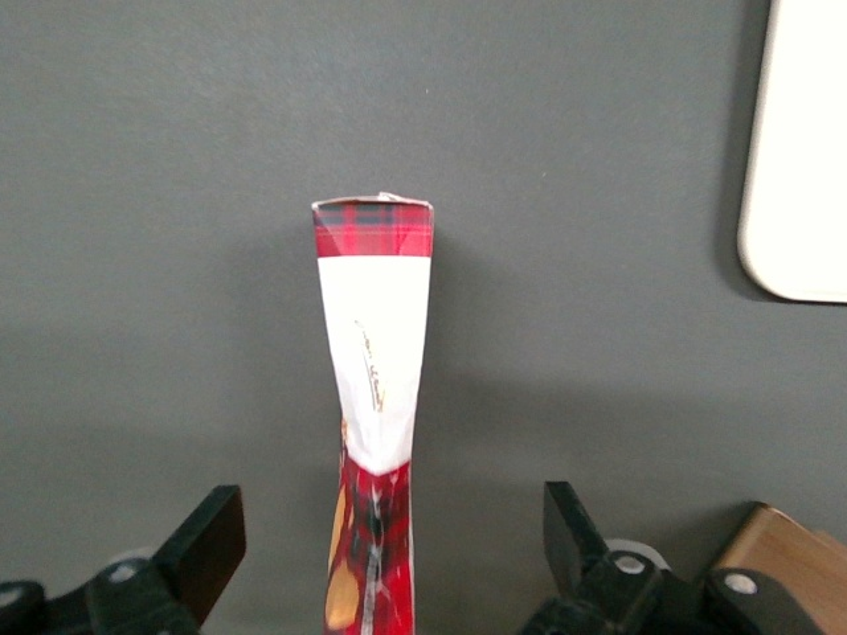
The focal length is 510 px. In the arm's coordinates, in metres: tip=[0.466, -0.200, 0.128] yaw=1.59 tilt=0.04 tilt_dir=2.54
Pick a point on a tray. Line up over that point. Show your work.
Tray: pixel (794, 159)
Spot straight below the gripper: (390, 476)
Error right in the image: about 0.205 m
Error up in the image: about 0.122 m
Image right, in the arm's axes = (cos(yaw), sin(yaw)) = (cos(1.59), sin(1.59)) = (-0.019, 1.000)
Image up, in the arm's axes = (-sin(yaw), cos(yaw)) = (-1.000, -0.019)
Move = error right * image right + error up * image up = 0.205 * (-0.019, 1.000) + 0.122 * (-1.000, -0.019) = (-0.126, 0.203) m
Target = tip + move = (0.466, -0.200) + (-0.126, 0.203) = (0.340, 0.003) m
Length of the move = sqrt((-0.126)^2 + 0.203^2) = 0.239 m
Lined up before moving (within 0.02 m)? 0.239 >= 0.02, so no
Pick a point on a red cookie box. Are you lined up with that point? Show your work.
Red cookie box: pixel (373, 398)
Spot straight below the gripper: (390, 476)
Error right in the image: about -0.004 m
Error up in the image: about 0.027 m
Image right, in the arm's axes = (cos(yaw), sin(yaw)) = (cos(1.59), sin(1.59)) = (-0.019, 1.000)
Image up, in the arm's axes = (-sin(yaw), cos(yaw)) = (-1.000, -0.019)
Move = error right * image right + error up * image up = -0.004 * (-0.019, 1.000) + 0.027 * (-1.000, -0.019) = (-0.027, -0.005) m
Target = tip + move = (0.466, -0.200) + (-0.027, -0.005) = (0.439, -0.205) m
Length of the move = sqrt((-0.027)^2 + (-0.005)^2) = 0.027 m
Lined up (within 0.02 m)? 0.027 >= 0.02, so no
